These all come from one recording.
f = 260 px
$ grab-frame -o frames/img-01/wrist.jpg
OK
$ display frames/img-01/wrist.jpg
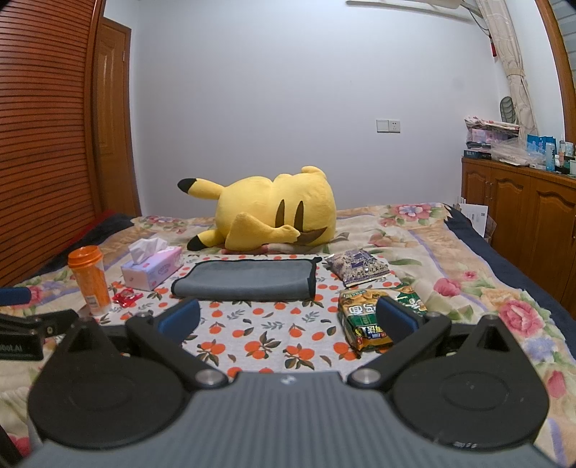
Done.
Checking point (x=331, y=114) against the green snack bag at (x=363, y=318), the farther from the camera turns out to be point (x=331, y=114).
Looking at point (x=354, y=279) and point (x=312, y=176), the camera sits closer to point (x=354, y=279).
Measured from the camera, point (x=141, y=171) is 197 cm away.
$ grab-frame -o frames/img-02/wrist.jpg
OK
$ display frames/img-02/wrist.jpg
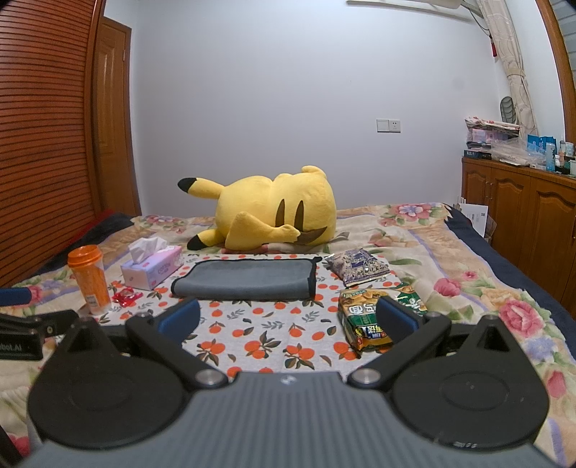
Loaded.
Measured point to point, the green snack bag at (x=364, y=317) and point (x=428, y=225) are 72 cm apart.
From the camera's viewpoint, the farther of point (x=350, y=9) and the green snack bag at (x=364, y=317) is point (x=350, y=9).
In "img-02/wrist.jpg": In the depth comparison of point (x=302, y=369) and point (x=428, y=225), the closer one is point (x=302, y=369).
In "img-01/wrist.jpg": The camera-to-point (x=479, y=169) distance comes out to 142 cm.
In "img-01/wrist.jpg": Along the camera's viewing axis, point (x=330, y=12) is 144 cm out.
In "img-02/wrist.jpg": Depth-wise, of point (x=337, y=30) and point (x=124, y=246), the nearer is point (x=124, y=246).
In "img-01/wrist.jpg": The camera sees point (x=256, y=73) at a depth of 166 cm.
